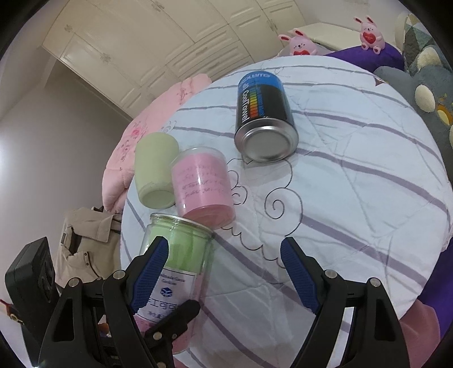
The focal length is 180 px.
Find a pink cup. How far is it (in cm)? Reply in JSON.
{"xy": [200, 179], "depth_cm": 15.8}
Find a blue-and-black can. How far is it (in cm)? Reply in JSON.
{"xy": [266, 136], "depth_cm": 14.8}
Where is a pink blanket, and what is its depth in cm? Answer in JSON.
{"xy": [118, 174], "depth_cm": 89.4}
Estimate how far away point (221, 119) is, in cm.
27.6
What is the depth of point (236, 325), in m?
0.123
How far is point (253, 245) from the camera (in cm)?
15.4
